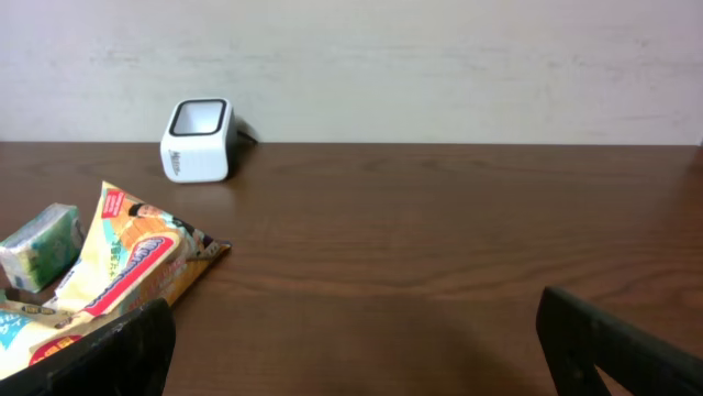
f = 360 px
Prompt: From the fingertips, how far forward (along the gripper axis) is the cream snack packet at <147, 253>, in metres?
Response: 0.167 m

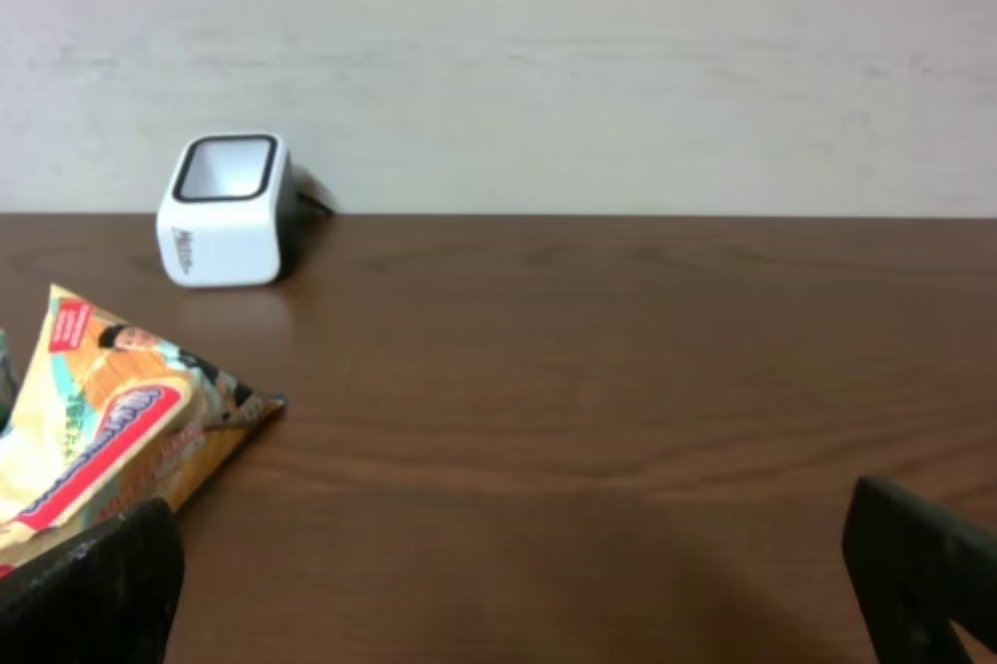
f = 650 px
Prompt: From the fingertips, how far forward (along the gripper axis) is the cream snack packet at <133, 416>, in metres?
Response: 0.166 m

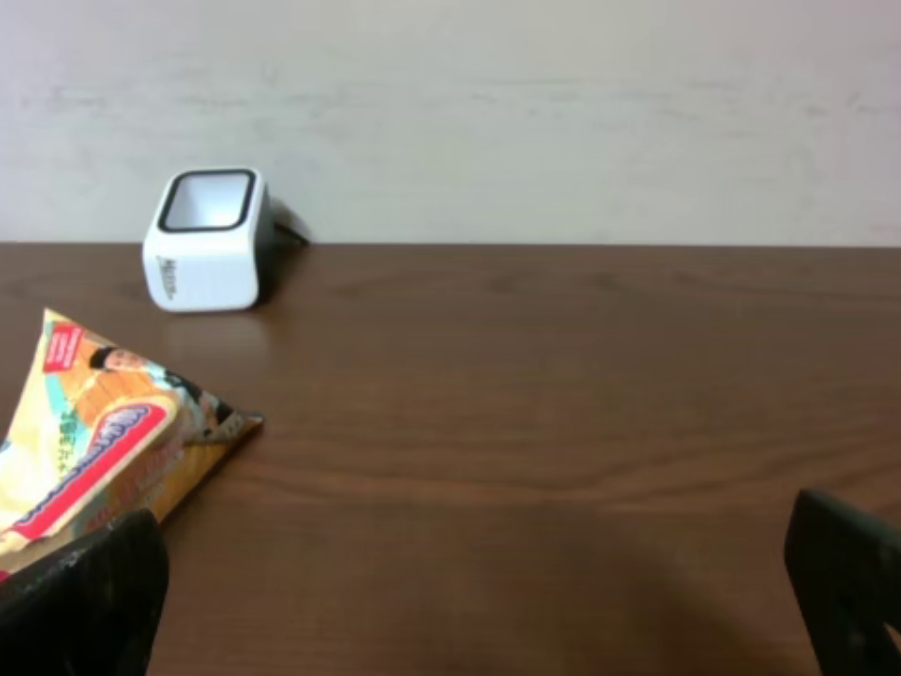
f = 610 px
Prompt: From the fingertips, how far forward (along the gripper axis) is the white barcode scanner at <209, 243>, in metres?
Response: 0.379 m

